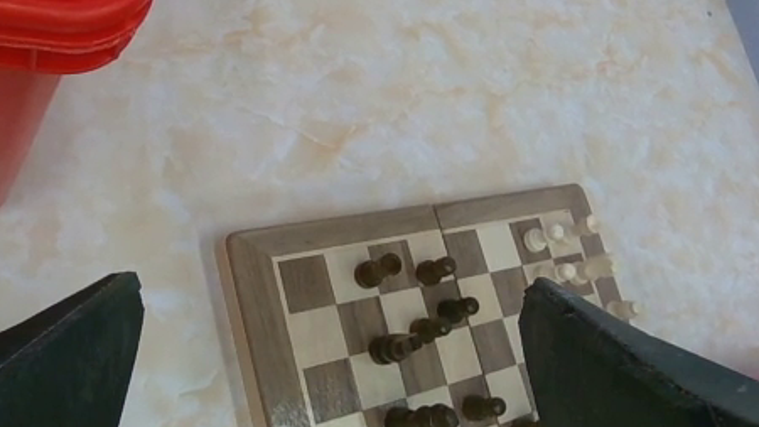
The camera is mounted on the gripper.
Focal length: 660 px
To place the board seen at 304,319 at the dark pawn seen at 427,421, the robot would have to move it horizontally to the right in the image.
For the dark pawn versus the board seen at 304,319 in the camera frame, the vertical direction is down.
